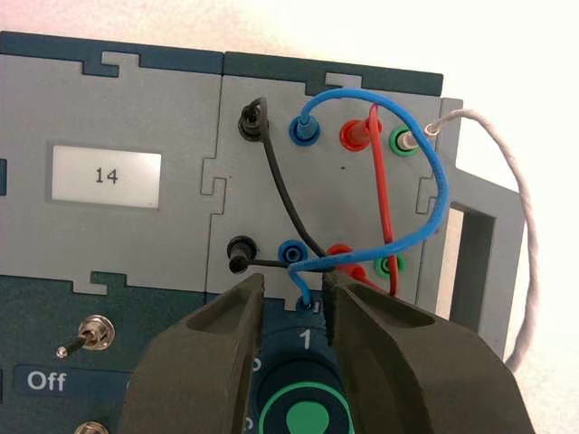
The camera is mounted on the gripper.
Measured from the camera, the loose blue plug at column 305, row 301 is 7 in away.
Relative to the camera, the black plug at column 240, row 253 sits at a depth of 7 in.
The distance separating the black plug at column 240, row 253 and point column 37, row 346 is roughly 4 in.
